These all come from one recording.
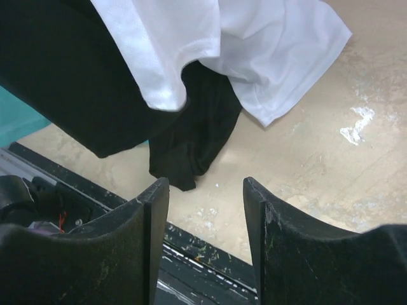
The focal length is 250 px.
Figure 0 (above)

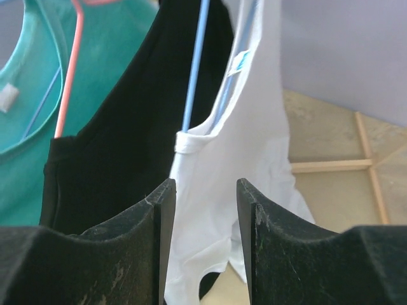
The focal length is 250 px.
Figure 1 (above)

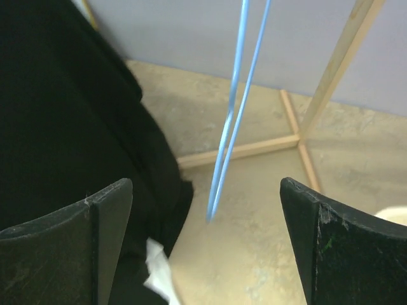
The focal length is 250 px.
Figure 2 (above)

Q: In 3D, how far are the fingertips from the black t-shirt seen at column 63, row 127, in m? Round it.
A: 0.23
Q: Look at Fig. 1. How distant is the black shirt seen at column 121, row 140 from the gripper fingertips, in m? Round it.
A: 0.12
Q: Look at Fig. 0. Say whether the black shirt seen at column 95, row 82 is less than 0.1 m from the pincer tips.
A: no
